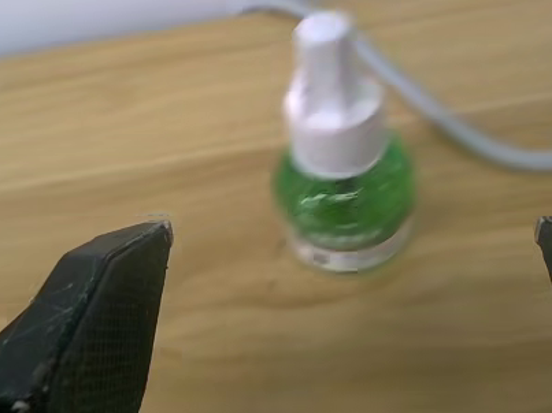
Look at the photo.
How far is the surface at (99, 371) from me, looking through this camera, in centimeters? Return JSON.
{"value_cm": 6.9}

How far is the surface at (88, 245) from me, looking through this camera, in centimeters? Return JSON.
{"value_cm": 8.6}

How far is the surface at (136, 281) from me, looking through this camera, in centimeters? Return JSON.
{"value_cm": 8.3}

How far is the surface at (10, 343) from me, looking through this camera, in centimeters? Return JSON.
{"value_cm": 6.4}

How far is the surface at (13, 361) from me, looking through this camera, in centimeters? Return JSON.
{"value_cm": 6.1}

